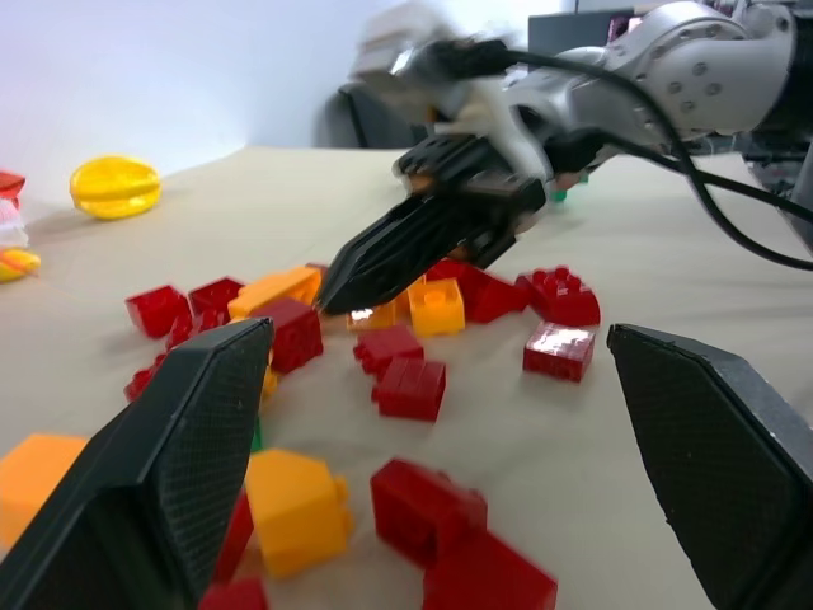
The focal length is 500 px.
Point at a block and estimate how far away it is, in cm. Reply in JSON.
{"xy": [427, 515], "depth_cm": 16.7}
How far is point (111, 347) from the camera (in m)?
0.335
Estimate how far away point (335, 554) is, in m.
0.186
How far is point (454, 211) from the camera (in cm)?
21.9
